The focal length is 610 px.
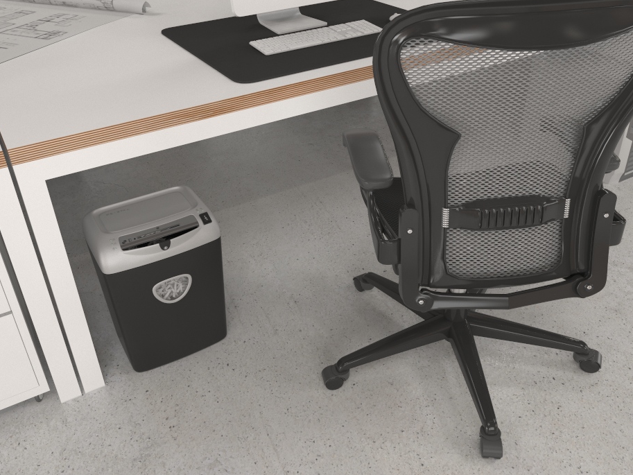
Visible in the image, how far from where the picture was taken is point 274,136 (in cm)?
321

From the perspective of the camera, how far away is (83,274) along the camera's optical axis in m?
2.24

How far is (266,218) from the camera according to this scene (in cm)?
253

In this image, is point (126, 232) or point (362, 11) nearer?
point (126, 232)

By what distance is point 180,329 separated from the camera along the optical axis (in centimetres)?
180

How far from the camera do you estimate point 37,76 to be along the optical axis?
1.75 metres

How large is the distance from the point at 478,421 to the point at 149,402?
2.95 ft

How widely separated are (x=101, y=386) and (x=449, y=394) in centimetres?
99

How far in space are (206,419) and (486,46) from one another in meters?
1.18

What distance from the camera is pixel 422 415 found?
5.49 feet

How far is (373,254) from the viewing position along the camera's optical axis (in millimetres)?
2294

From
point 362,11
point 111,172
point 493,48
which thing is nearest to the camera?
point 493,48

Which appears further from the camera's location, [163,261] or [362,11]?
[362,11]

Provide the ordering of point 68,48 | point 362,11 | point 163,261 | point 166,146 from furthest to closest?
point 362,11, point 68,48, point 163,261, point 166,146

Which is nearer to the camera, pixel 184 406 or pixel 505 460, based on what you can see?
pixel 505 460

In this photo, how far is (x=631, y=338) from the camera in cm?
190

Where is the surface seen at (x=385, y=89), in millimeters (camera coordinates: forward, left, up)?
(1190, -135, 289)

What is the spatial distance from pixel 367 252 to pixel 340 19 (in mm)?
852

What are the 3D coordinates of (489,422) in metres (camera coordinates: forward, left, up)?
(1.54, -0.43, -0.46)

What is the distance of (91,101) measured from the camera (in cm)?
157

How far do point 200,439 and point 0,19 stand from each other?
5.99ft

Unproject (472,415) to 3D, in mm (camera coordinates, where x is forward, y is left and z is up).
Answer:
(1666, -416, -475)

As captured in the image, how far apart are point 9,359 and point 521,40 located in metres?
1.42
